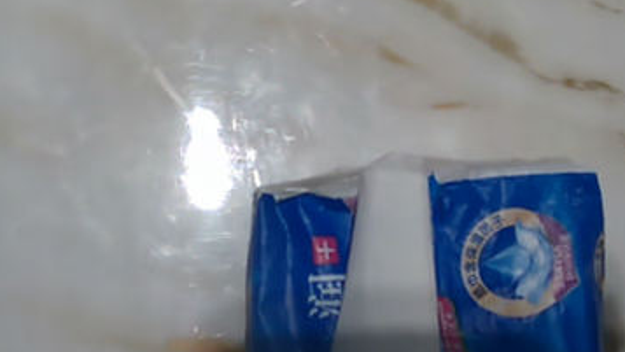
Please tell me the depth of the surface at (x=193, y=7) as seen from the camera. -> About 10.3 in.
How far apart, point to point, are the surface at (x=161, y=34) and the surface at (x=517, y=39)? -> About 4.6 in.
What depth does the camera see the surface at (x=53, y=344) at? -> About 9.7 in.
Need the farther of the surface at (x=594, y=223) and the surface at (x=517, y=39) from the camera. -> The surface at (x=517, y=39).
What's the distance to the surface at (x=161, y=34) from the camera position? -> About 10.3 in.
